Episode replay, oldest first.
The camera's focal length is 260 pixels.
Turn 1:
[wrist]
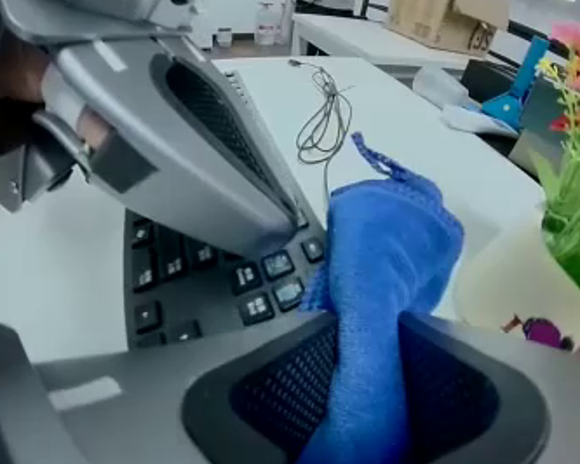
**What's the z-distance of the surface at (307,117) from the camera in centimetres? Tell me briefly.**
It's 30.6 cm away.

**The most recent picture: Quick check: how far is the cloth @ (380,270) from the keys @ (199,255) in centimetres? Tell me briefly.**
10.6 cm

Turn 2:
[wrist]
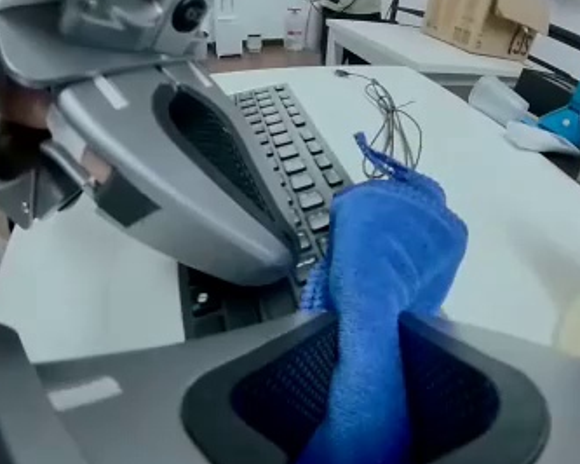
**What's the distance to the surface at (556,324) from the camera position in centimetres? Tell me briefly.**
It's roughly 11.8 cm from the lens.

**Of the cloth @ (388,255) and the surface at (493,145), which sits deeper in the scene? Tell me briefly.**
Probably the surface at (493,145).

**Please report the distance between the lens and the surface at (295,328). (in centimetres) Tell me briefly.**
Its depth is about 9.3 cm.

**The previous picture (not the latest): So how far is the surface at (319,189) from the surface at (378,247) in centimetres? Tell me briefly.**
Around 12.7 cm.

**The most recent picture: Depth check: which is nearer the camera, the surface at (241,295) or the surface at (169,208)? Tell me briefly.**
The surface at (169,208) is in front.

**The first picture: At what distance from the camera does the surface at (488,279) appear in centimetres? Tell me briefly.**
Roughly 12.9 cm from the viewpoint.

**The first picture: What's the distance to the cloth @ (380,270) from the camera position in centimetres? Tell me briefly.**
Depth: 10.4 cm.

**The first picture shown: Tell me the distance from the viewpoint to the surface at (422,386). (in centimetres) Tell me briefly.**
Looks like 7.8 cm.

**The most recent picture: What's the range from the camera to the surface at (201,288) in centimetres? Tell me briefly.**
It's roughly 15.1 cm from the lens.

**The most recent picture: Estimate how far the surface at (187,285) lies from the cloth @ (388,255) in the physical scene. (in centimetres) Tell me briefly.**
Close to 11.1 cm.

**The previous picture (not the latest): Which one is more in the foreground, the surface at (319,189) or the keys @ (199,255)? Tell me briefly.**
The keys @ (199,255) are closer.

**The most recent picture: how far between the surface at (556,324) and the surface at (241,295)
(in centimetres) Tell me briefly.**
~20.3 cm

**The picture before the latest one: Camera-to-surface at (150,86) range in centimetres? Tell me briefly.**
It's about 7.9 cm away.

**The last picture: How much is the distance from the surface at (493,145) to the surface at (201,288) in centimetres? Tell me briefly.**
Somewhere around 34.6 cm.

